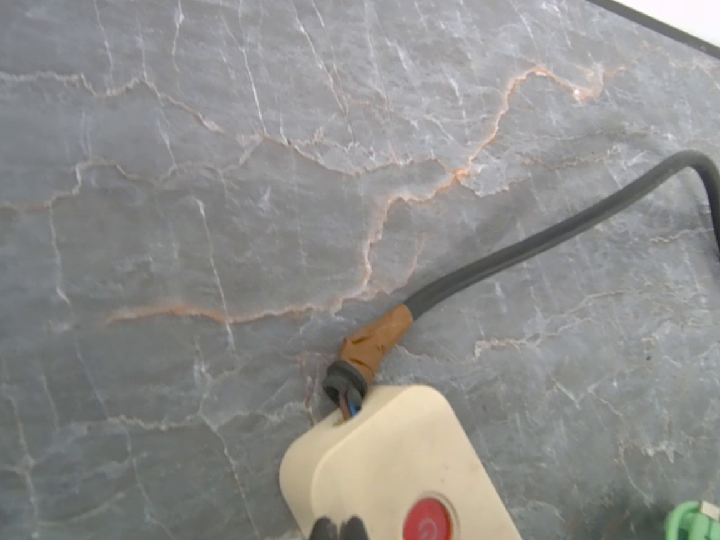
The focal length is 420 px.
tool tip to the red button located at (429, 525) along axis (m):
0.006
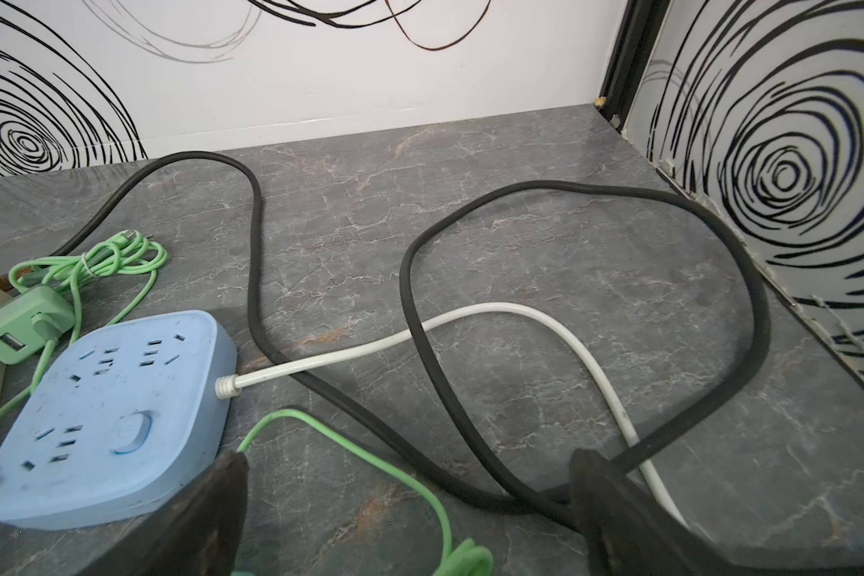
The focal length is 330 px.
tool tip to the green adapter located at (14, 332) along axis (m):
0.111
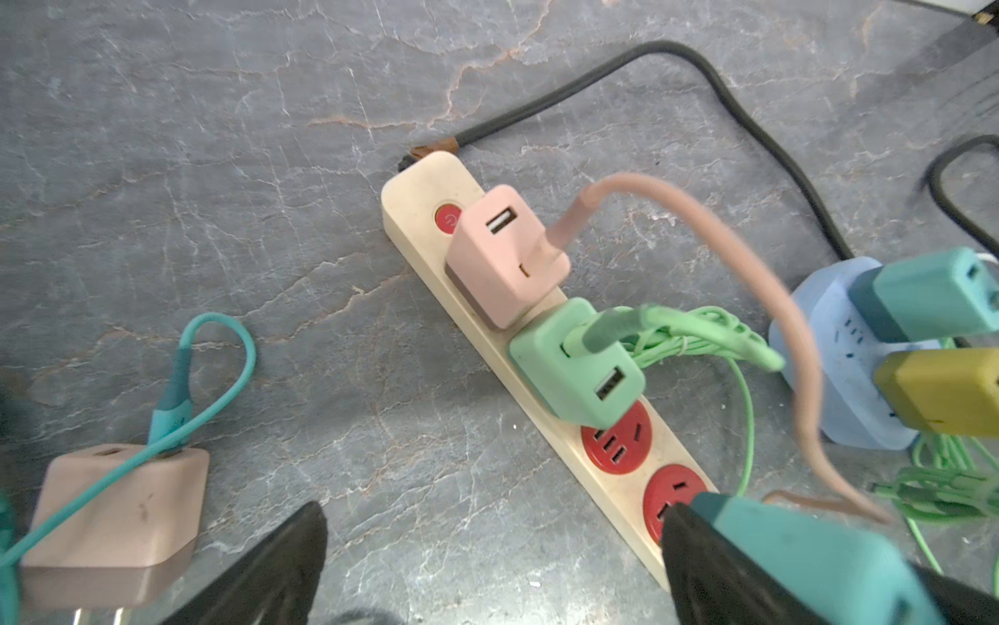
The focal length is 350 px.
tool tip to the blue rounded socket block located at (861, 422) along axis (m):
0.096
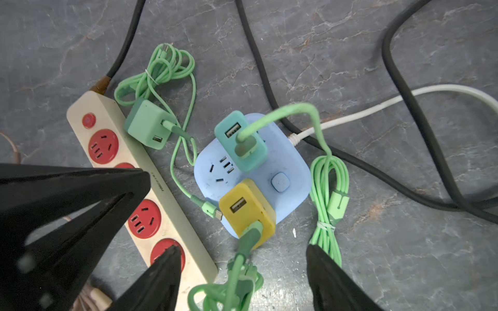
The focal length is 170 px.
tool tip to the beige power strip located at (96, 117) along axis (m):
0.133
